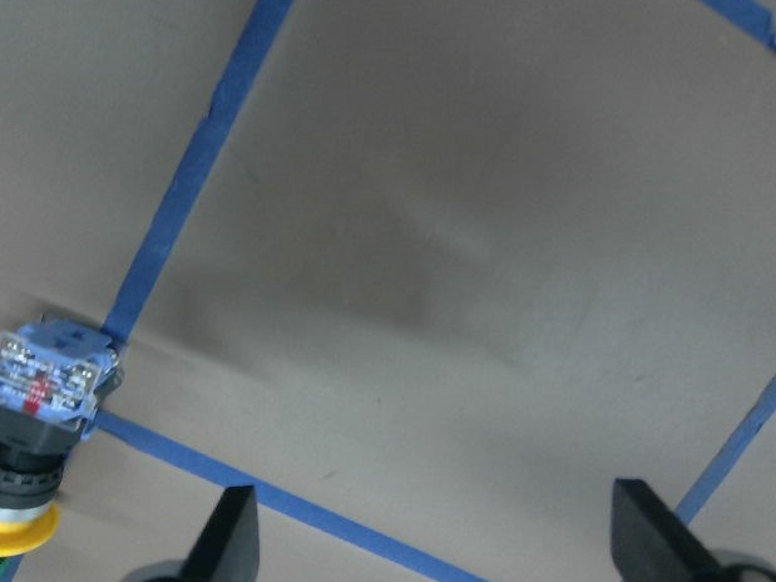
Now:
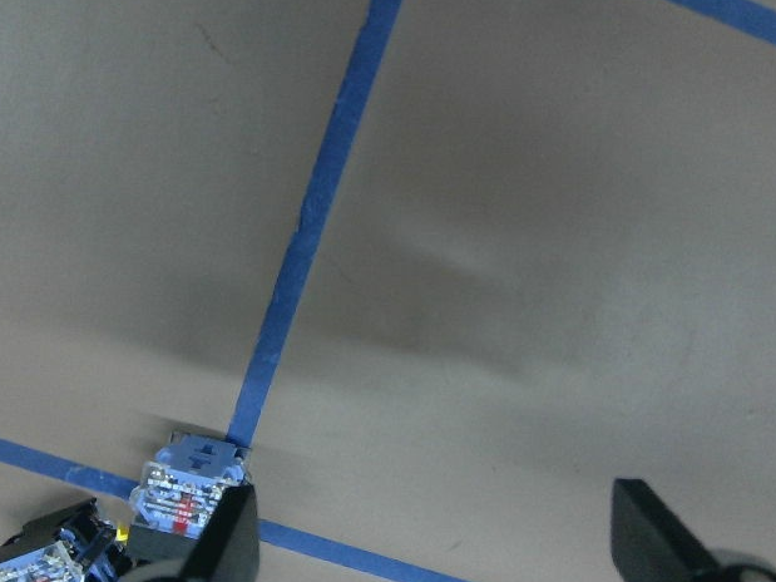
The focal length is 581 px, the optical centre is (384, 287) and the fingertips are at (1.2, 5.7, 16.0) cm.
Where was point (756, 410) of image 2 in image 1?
[644, 379]
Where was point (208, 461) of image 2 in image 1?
[74, 344]
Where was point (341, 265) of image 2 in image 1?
[249, 162]
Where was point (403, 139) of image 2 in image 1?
[331, 38]
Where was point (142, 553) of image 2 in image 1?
out of view
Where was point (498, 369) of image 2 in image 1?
[399, 297]
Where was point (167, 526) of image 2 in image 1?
[17, 404]
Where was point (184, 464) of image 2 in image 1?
[46, 342]
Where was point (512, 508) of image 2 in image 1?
[391, 444]
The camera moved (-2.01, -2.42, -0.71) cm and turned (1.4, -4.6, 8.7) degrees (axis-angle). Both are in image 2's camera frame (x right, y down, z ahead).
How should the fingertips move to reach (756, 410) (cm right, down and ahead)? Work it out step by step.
Same point in image 1: (644, 379)
Lens distortion: small
Corrected for the turn = (644, 379) rotated by (-1.4, 4.6, -8.7) degrees = (716, 352)
Parallax in y = 352 - 410 = -58 px
Pixels from centre = 352 - 287 = 65 px
Depth = (focal length * move down - pixels from centre * move ahead) / parallax = (581 * (-2.42) - 65 * (-0.71)) / (-58) = (-1406.02 - (-46.15)) / (-58) = -1359.87 / (-58) = 23.4 cm
Right of the camera = (x - centre x) * depth / focal length = (756 - 384) * 23.4 / 581 = 15.0 cm
Down from the camera = (y - centre y) * depth / focal length = (410 - 287) * 23.4 / 581 = 5.0 cm
From the fingertips = (right, down, depth) - fingertips = (15.0, 5.0, 23.4) - (1.2, 5.7, 16.0) = (13.8, -0.7, 7.4) cm
Is that point where the fingertips would close? no
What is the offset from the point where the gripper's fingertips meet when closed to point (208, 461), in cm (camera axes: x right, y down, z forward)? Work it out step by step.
Same point in image 1: (74, 344)
Lens distortion: small
Corrected for the turn = (74, 344) rotated by (-1.4, 4.6, -8.7) degrees = (143, 397)
Parallax in x = 143 - 208 = -65 px
Pixels from centre = 143 - 384 = -241 px
Depth = (focal length * move right - pixels from centre * move ahead) / parallax = (581 * (-2.01) - (-241) * (-0.71)) / (-65) = (-1167.81 - 171.11) / (-65) = -1338.92 / (-65) = 20.6 cm
Right of the camera = (x - centre x) * depth / focal length = (208 - 384) * 20.6 / 581 = -6.2 cm
Down from the camera = (y - centre y) * depth / focal length = (461 - 287) * 20.6 / 581 = 6.2 cm
From the fingertips = (right, down, depth) - fingertips = (-6.2, 6.2, 20.6) - (1.2, 5.7, 16.0) = (-7.4, 0.5, 4.6) cm
Is that point where the fingertips would close? no
